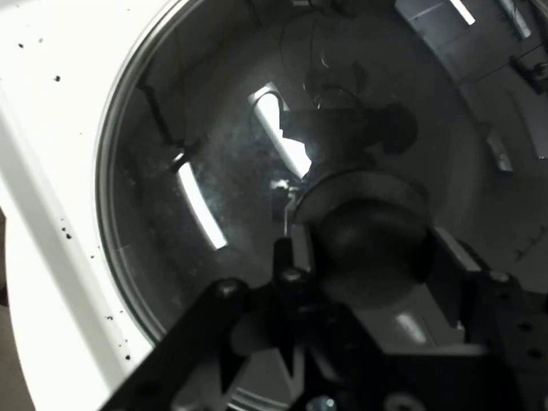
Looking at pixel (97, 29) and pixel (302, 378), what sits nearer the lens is pixel (302, 378).
